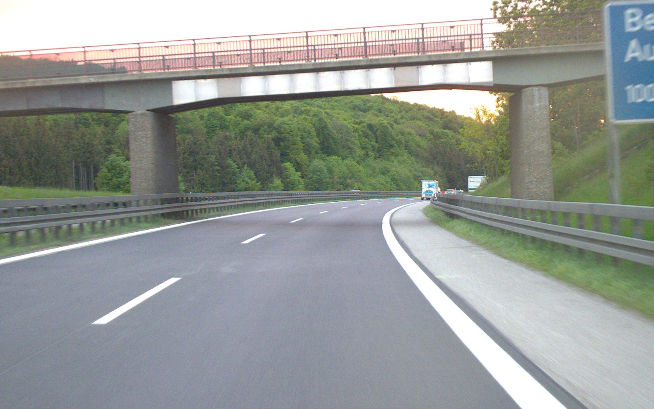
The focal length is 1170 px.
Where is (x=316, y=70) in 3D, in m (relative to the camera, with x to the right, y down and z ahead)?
(-0.31, -5.04, 45.70)

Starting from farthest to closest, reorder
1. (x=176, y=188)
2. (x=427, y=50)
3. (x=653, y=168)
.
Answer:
(x=176, y=188)
(x=427, y=50)
(x=653, y=168)

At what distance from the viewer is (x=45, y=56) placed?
46939 millimetres

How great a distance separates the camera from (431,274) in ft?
66.5

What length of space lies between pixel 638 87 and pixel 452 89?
30459 millimetres

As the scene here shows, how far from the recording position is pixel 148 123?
46.4 m

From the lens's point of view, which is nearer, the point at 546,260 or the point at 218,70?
the point at 546,260

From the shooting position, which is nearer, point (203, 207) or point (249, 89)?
point (249, 89)

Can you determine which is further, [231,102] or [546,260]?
[231,102]

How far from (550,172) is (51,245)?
21.9 m

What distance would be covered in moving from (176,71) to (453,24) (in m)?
11.0

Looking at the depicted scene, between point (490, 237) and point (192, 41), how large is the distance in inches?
753

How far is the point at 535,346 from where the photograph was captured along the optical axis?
11.3 metres

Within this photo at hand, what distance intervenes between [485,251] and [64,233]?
12.5 m

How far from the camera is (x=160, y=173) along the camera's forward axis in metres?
46.3

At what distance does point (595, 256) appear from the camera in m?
21.0

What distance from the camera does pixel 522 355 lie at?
34.7ft

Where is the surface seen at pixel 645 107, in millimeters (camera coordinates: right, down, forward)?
(5222, -1497, 19022)

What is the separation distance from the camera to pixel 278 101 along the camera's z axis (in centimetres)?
5052

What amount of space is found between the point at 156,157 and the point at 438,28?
40.0ft

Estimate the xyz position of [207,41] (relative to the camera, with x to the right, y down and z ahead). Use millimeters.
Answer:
(-4622, -6218, 46017)

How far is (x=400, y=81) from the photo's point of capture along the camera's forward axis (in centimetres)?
4528

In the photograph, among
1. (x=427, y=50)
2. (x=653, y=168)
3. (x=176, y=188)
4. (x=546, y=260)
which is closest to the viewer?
(x=546, y=260)
